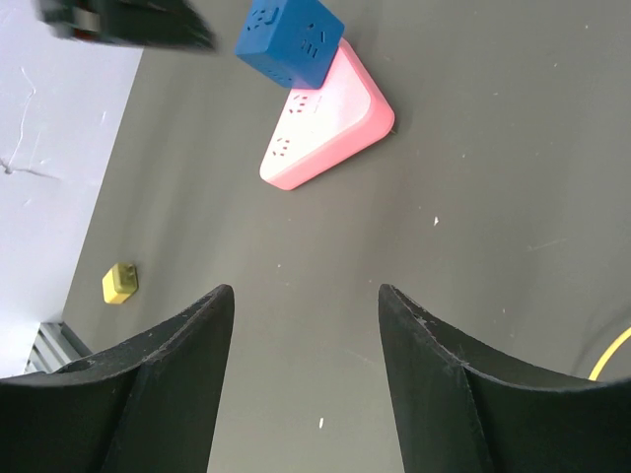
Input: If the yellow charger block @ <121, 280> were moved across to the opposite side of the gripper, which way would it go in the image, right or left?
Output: right
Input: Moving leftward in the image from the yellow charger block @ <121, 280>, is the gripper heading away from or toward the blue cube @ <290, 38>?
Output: away from
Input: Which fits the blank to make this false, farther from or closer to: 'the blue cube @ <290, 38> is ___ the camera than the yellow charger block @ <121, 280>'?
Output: farther from
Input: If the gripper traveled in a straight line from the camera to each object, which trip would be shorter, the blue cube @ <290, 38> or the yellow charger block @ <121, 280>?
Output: the blue cube
